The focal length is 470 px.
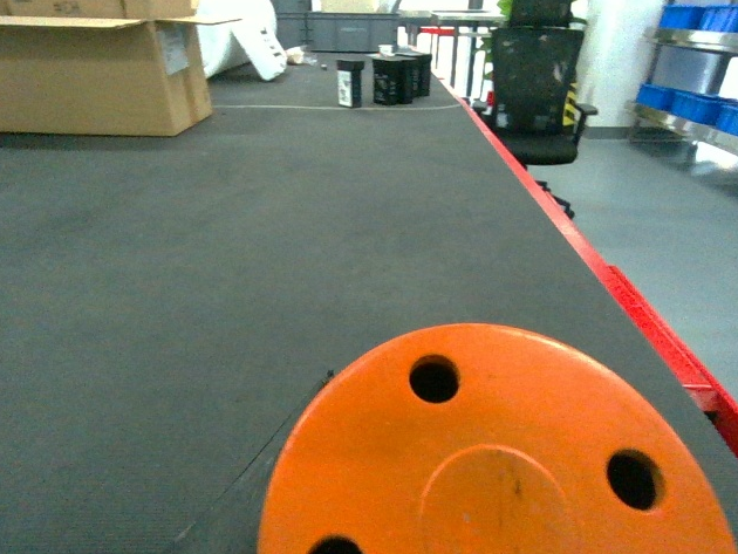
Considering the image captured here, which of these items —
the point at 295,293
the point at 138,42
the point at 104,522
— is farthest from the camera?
the point at 138,42

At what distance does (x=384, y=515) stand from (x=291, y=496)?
1.4 cm

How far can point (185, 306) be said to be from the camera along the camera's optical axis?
0.53 metres

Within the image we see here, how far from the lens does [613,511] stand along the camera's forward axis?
0.215 feet

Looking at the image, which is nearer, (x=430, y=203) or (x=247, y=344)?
(x=247, y=344)

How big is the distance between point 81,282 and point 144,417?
10.52 inches

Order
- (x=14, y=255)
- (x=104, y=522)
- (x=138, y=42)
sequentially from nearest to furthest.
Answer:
(x=104, y=522)
(x=14, y=255)
(x=138, y=42)

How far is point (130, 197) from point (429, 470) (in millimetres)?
868

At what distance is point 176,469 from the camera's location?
1.136ft

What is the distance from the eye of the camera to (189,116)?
1.22m

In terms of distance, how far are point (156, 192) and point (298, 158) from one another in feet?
0.99

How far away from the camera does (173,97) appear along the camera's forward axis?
1130mm

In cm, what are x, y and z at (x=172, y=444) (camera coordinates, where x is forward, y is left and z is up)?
(36.5, 15.3, -13.1)

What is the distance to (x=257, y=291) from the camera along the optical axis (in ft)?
1.82

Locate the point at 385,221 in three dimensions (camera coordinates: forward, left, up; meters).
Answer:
(0.736, -0.026, 0.085)

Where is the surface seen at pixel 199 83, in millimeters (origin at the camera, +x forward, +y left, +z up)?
(1262, 449, 513)

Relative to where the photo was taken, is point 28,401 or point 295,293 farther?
point 295,293

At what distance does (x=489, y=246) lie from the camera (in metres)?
0.66

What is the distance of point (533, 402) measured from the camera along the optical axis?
7.6 centimetres

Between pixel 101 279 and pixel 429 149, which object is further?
pixel 429 149

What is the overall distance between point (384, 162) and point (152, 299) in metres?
0.60

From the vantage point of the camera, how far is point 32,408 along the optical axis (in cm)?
39.7

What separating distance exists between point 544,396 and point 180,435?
1.187 feet
